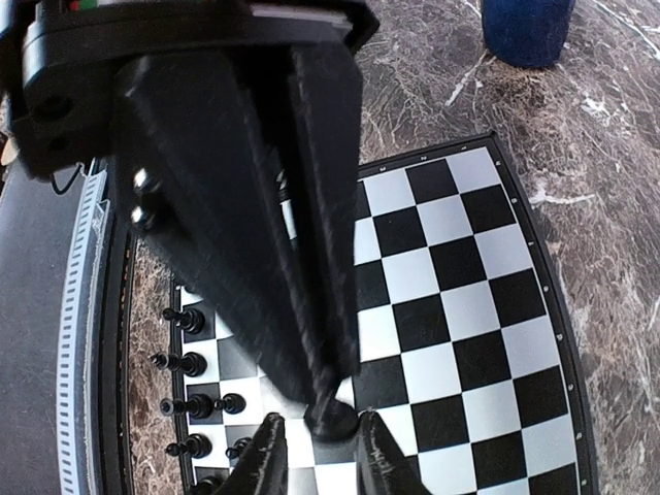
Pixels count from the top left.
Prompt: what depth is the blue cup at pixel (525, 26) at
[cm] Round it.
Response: 22 cm

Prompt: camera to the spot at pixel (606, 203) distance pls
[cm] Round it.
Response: 20 cm

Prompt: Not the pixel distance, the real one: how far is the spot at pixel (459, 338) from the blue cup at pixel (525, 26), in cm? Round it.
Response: 26 cm

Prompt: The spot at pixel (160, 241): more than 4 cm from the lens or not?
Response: yes

